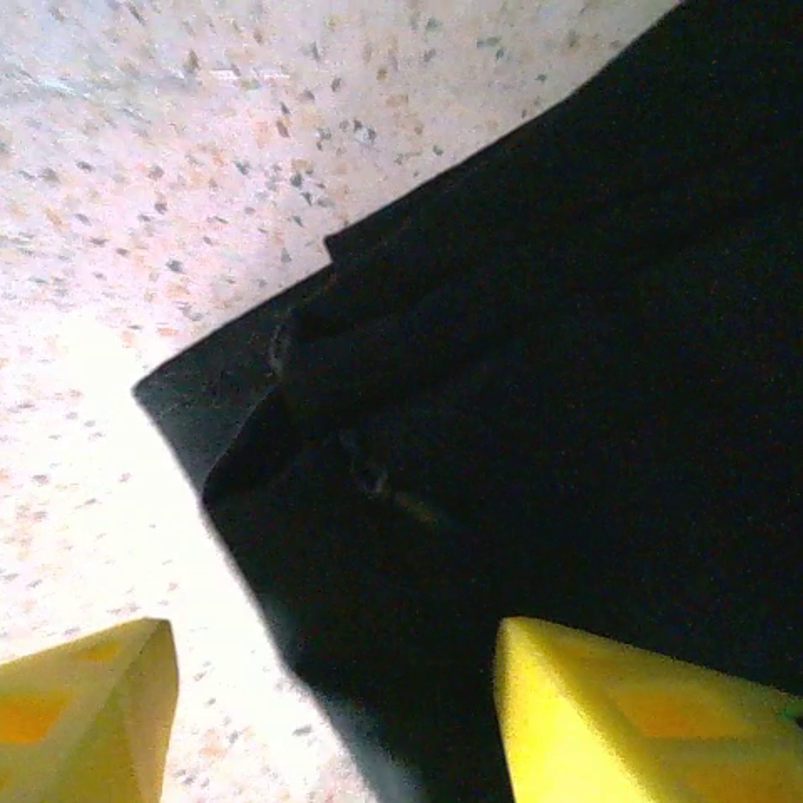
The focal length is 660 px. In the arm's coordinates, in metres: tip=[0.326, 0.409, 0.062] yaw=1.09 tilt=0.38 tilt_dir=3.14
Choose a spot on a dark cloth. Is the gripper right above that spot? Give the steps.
Dark cloth: pixel (670, 301)
Where the gripper would land: (375, 539)
Gap right in the image ≈ 0.053 m
Gap up in the image ≈ 0.050 m
Image right, in the arm's axes = (cos(yaw), sin(yaw)) = (cos(1.09), sin(1.09)) = (0.462, 0.887)
Image up, in the arm's axes = (-sin(yaw), cos(yaw)) = (-0.887, 0.462)
Move = gap right * image right + gap up * image up = 0.053 * (0.462, 0.887) + 0.050 * (-0.887, 0.462) = (-0.020, 0.070) m
New position = tip + move = (0.326, 0.409) + (-0.020, 0.070) = (0.306, 0.479) m
Length of the move = sqrt((-0.020)^2 + 0.070^2) = 0.073 m
Lined up (within 0.02 m)? 0.073 >= 0.02, so no
